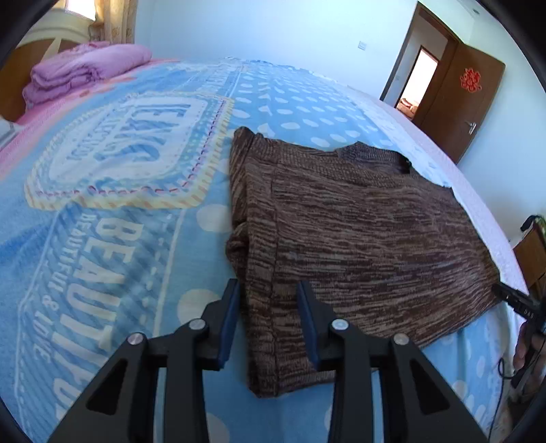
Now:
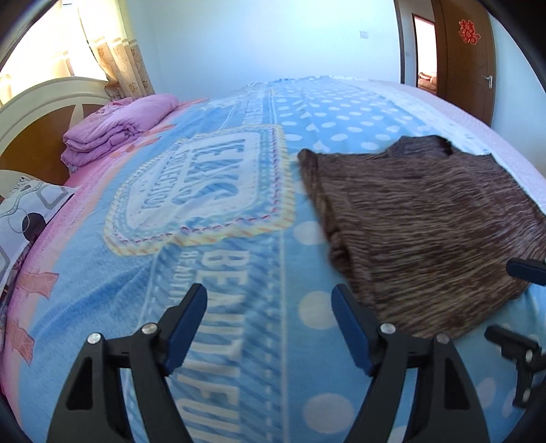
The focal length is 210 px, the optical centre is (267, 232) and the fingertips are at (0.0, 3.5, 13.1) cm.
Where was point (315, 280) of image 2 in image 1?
[205, 275]
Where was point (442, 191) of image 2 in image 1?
[387, 203]
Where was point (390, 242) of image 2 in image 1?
[308, 242]
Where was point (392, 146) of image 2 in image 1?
[344, 147]
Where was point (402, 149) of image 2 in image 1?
[354, 154]
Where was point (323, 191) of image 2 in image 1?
[245, 172]
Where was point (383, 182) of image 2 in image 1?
[319, 178]
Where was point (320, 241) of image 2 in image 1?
[223, 229]
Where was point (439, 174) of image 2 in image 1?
[388, 189]
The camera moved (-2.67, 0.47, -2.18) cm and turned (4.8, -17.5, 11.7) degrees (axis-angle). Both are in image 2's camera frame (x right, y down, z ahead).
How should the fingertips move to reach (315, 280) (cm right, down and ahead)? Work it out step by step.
Match in image 1: (205, 275)
Lens distortion: too large to triangulate
Estimated depth: about 13.9 cm
Right of the camera: about 3.3 cm
Down from the camera: about 3.3 cm
From the fingertips = (right, down, depth) - fingertips = (3.3, 3.3, 13.9) - (0.0, 3.5, 13.1) = (3.3, -0.2, 0.8) cm
Between the fingers? maybe
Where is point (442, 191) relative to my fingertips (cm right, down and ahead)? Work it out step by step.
Match in image 1: (387, 203)
Lens distortion: too large to triangulate
Estimated depth: about 16.6 cm
Right of the camera: about 19.2 cm
Down from the camera: about -4.5 cm
From the fingertips = (right, down, depth) - fingertips = (19.2, -4.5, 16.6) - (0.0, 3.5, 13.1) = (19.2, -8.0, 3.5) cm
Between the fingers? no
